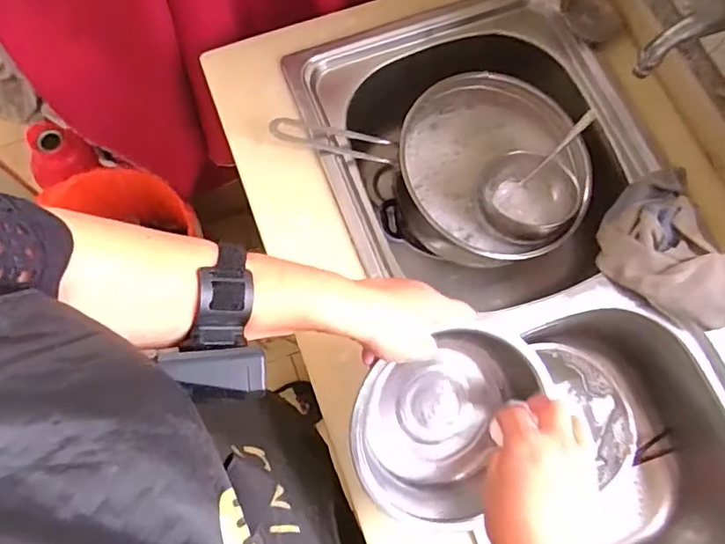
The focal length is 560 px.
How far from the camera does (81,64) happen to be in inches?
36.05

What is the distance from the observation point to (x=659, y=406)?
69.9 centimetres

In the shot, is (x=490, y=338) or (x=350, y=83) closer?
(x=490, y=338)

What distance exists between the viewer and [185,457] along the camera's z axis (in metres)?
0.245

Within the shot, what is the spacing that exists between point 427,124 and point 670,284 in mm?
370

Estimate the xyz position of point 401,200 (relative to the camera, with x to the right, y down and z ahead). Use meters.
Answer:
(0.053, -0.098, 0.758)

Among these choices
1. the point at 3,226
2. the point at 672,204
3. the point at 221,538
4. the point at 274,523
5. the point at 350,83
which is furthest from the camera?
the point at 350,83

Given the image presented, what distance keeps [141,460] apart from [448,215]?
0.563 m

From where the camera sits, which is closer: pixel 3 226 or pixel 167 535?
pixel 167 535

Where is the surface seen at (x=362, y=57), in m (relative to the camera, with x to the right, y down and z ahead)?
(-0.001, -0.277, 0.718)

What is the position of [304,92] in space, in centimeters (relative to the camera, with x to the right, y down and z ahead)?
(-7.1, -22.0, 68.3)

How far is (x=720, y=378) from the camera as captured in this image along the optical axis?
0.627 meters

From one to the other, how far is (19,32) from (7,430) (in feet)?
2.892

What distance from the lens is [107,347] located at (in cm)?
25.8

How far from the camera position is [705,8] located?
50.7 centimetres

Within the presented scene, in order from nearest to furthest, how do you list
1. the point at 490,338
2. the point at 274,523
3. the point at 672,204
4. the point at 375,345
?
the point at 274,523
the point at 375,345
the point at 490,338
the point at 672,204

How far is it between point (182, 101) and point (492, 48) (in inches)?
22.50

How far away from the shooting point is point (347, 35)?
72.0 centimetres

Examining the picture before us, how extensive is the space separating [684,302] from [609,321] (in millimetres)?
119

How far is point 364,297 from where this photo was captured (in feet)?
1.378

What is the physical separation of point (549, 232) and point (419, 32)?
314 mm

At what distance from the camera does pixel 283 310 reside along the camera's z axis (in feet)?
1.275

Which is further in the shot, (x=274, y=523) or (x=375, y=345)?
(x=375, y=345)
